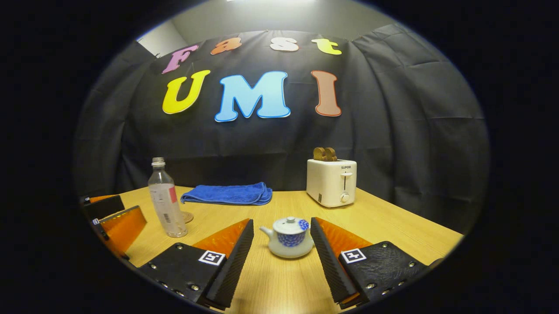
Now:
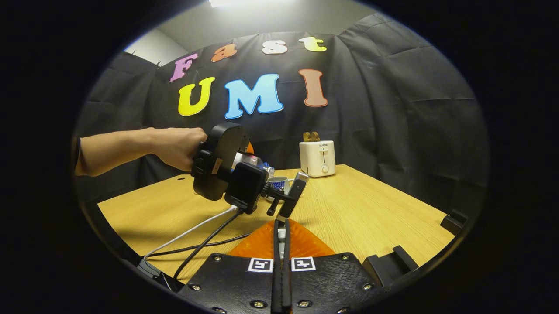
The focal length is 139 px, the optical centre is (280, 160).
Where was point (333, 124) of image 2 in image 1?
[346, 139]
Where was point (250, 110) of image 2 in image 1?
[247, 113]
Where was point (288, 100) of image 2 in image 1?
[295, 104]
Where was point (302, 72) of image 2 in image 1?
[315, 73]
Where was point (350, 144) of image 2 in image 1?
[363, 163]
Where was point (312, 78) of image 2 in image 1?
[326, 82]
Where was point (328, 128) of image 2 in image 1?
[340, 143]
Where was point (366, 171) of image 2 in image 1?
[383, 196]
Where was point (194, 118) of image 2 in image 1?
[178, 117]
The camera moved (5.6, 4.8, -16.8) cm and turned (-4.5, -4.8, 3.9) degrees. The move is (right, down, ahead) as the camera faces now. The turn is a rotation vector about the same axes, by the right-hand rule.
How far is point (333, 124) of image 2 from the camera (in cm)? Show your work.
In image 1: (346, 139)
Lens distortion: too large to triangulate
Depth by eye ≈ 75.7 cm
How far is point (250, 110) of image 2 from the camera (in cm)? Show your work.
In image 1: (247, 113)
Lens distortion: too large to triangulate
Depth by eye ≈ 74.6 cm
